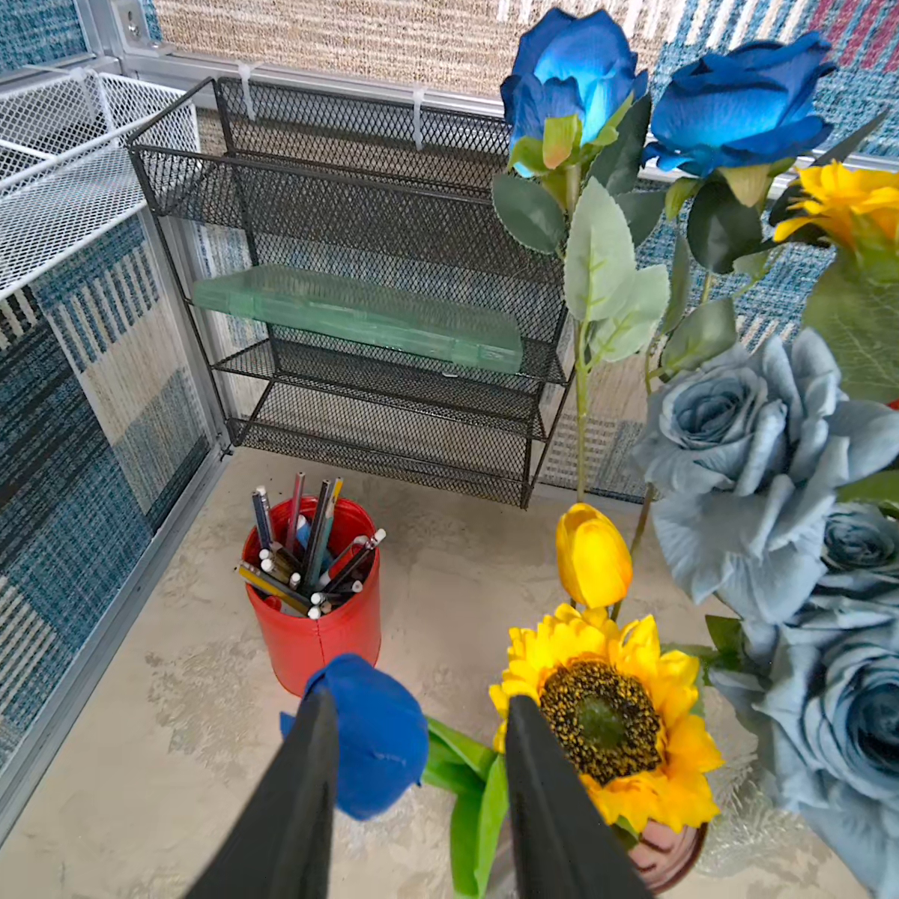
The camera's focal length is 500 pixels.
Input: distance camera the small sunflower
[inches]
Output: 8.5
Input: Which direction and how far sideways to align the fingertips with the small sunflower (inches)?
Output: 2.8 to the right
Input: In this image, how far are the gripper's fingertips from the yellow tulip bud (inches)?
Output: 5.8
